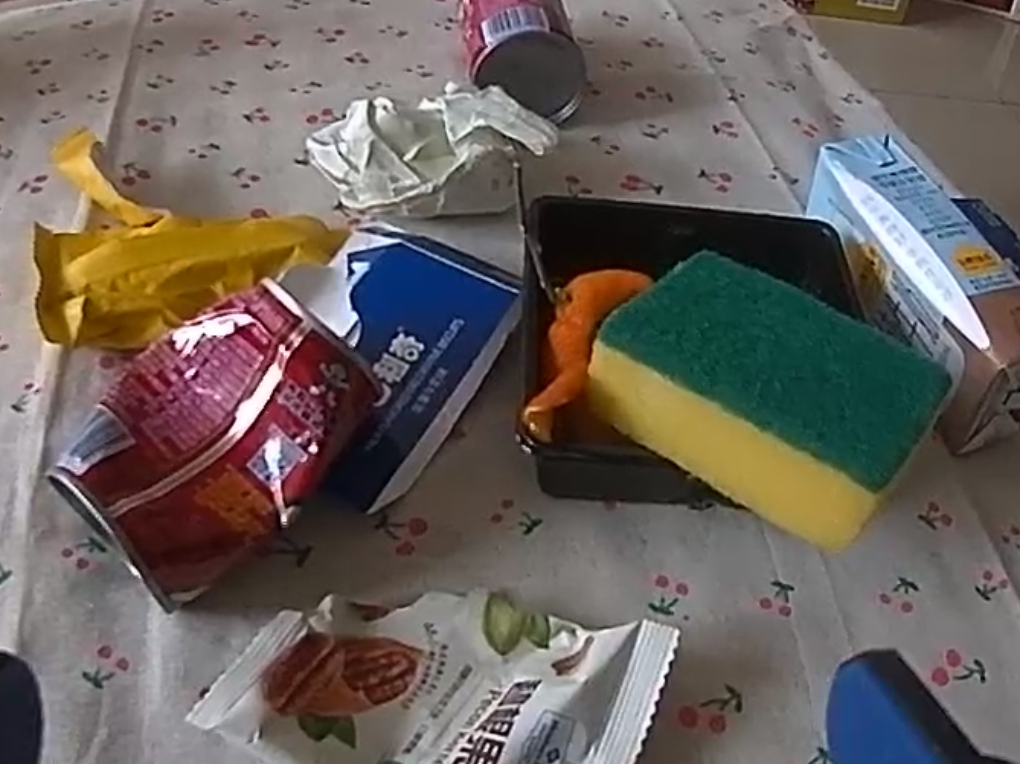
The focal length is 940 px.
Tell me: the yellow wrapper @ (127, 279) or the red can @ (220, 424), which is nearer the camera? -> That's the red can.
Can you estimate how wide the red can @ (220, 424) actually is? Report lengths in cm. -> Best guess: 7.5 centimetres.
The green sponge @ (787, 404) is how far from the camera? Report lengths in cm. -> Depth: 21.7 centimetres.
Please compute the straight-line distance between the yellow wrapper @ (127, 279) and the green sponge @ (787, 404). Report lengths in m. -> Somewhere around 0.219 metres.
